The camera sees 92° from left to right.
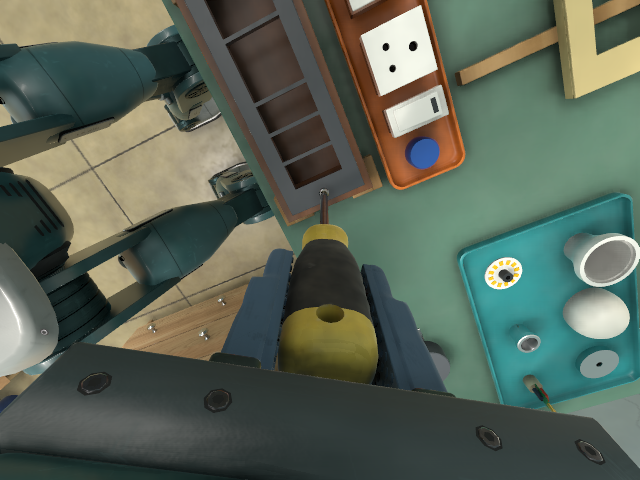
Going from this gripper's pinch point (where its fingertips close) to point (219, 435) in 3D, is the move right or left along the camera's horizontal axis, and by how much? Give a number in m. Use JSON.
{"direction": "left", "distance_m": 0.018}

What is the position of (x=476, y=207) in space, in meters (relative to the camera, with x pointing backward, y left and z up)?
(-0.333, -0.169, 0.035)

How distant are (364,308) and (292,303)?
25 mm

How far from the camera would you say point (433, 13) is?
26.6 centimetres

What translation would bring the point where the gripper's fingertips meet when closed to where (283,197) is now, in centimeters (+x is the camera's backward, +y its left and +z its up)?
(-13.4, 3.6, 5.7)

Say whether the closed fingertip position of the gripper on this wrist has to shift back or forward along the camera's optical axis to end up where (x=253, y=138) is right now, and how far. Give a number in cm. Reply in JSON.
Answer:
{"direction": "forward", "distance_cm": 11.4}

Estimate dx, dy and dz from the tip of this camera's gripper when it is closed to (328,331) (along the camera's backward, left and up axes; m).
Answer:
(0.062, 0.000, -0.010)

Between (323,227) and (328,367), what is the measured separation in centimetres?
9.2

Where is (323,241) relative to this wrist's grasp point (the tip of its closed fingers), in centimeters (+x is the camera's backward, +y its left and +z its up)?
(0.0, 0.0, 1.6)

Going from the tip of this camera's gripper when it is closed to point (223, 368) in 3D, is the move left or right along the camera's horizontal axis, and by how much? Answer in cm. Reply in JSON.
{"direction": "left", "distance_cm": 2.1}

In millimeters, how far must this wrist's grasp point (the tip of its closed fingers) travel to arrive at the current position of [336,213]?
191

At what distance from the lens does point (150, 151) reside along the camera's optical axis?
42.77 inches

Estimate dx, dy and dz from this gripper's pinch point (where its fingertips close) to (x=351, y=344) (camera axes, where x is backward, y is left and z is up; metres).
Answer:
(0.063, -0.007, -0.013)

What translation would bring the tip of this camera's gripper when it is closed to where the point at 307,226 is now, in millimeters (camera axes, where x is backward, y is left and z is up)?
(-191, 16, 32)

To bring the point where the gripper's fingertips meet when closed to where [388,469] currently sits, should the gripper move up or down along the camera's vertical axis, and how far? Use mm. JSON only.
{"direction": "down", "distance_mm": 19}

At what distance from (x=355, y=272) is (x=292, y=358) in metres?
0.048

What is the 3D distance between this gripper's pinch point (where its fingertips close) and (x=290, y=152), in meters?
0.188

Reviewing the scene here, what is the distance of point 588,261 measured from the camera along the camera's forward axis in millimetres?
339

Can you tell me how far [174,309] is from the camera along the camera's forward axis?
4.409 ft

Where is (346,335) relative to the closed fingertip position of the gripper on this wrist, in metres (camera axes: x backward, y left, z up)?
(0.062, -0.006, -0.011)
